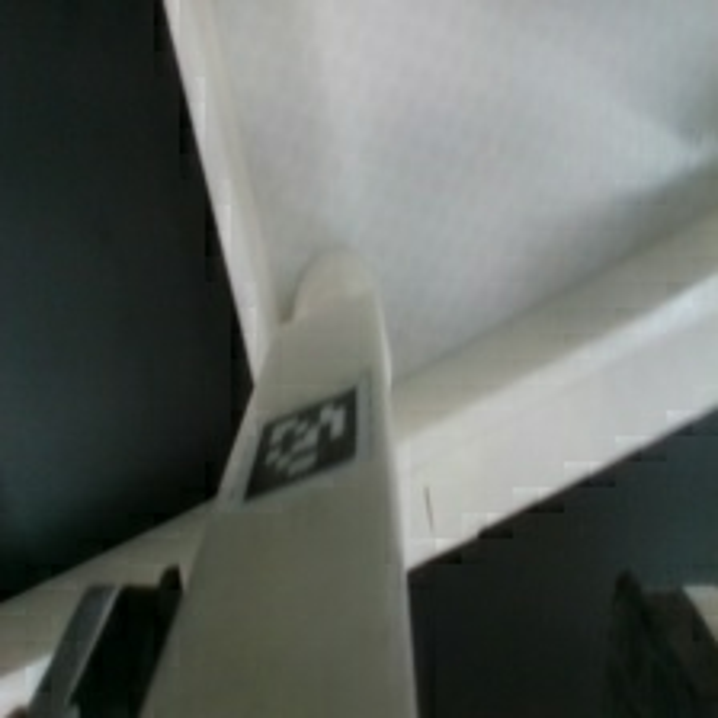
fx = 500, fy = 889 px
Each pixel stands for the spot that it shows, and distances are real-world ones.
* **range the point at (693,270) to the point at (4,568):** 25.9 centimeters.
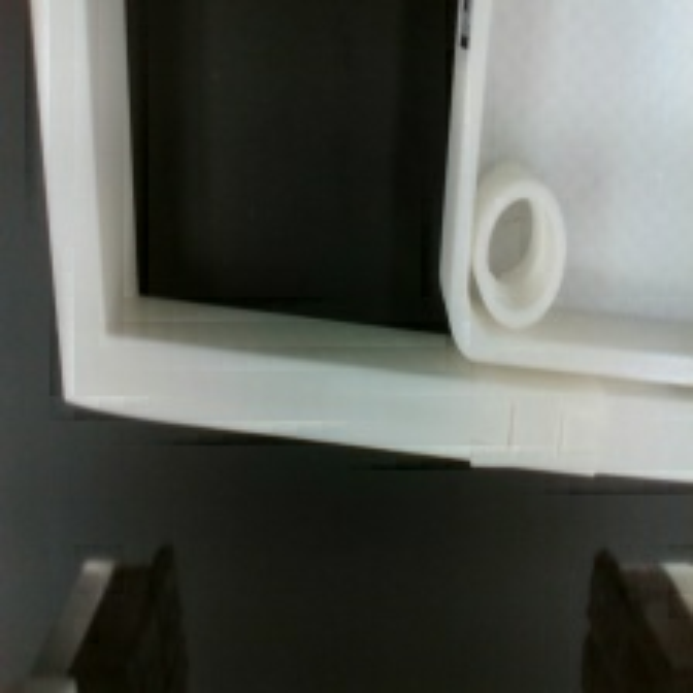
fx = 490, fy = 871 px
* **range the point at (57,57) to the point at (245,552):** 14.8 centimeters.
